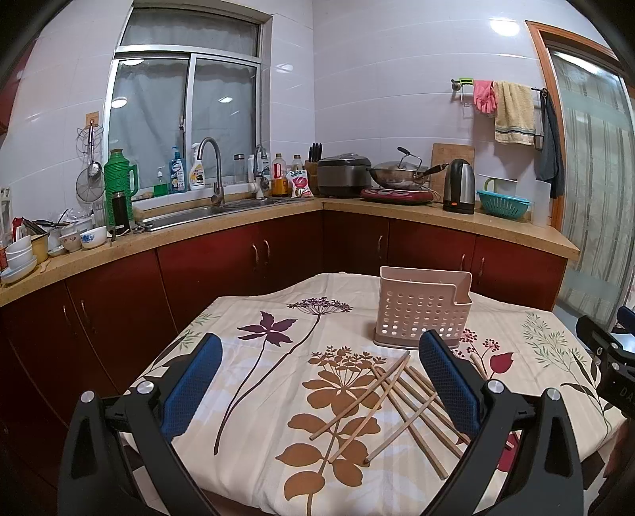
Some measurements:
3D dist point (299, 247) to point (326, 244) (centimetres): 17.4
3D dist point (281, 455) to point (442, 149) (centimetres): 149.0
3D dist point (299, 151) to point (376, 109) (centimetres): 64.9
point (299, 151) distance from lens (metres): 1.665
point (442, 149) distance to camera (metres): 1.144
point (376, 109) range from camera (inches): 52.9
